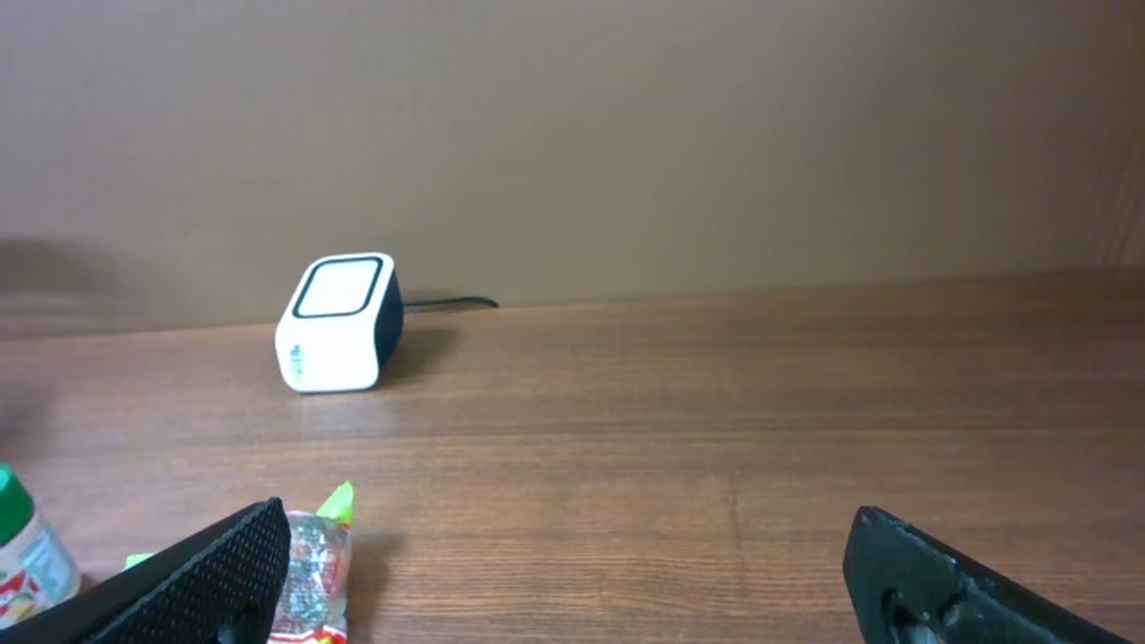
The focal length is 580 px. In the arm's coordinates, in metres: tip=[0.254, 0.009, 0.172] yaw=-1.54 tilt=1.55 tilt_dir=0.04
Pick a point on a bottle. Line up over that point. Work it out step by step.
Bottle: at (38, 566)
Where the gripper would land: below the picture
Offset right in the picture: about -0.292 m
Offset up in the picture: about 0.141 m
Picture right, in the arm's axes = (cos(yaw), sin(yaw)) = (cos(-1.54), sin(-1.54)) = (0.031, -1.000)
Picture up, in the arm's axes = (-sin(yaw), cos(yaw)) = (1.000, 0.031)
Move = offset right * picture right + offset up * picture up = -0.292 * (0.031, -1.000) + 0.141 * (1.000, 0.031) = (0.132, 0.296) m
New position = tip + move = (0.254, 0.009) + (0.132, 0.296) = (0.386, 0.305) m
Length of the move = sqrt(0.132^2 + 0.296^2) = 0.324 m
Lined up before the move (within 0.02 m)? 0.324 >= 0.02, so no
